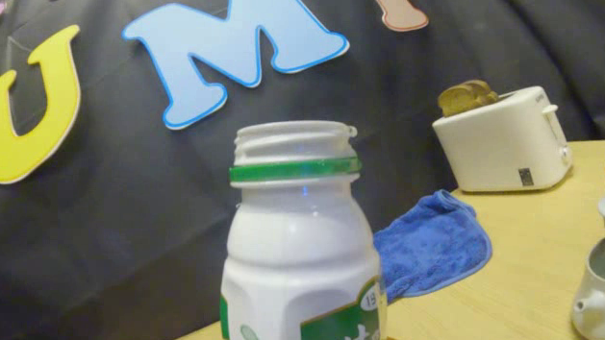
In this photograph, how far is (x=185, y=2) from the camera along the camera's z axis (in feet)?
1.735

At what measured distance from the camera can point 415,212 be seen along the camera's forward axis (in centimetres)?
46.7

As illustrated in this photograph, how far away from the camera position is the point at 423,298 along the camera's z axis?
0.305 meters

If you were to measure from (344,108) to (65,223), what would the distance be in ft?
1.911

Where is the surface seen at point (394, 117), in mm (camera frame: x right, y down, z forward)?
(175, -118, 564)

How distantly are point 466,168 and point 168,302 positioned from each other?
610 mm

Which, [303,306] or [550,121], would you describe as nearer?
[303,306]

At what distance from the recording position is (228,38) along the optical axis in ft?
1.744

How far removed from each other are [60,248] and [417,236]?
647mm

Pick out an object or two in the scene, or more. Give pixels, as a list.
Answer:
- white water bottle (304, 292)

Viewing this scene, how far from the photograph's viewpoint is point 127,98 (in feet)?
1.621

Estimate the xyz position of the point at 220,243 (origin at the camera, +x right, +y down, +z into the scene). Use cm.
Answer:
(-14.0, 13.9, 49.5)

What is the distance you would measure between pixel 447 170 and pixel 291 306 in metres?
0.582

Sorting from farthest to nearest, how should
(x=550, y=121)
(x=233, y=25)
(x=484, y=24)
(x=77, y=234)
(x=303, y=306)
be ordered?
(x=484, y=24) > (x=233, y=25) > (x=77, y=234) > (x=550, y=121) > (x=303, y=306)

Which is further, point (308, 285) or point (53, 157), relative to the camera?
point (53, 157)

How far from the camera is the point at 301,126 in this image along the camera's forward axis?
3.50 inches

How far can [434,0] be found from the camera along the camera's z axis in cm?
62.5

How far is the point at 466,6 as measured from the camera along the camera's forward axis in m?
0.645
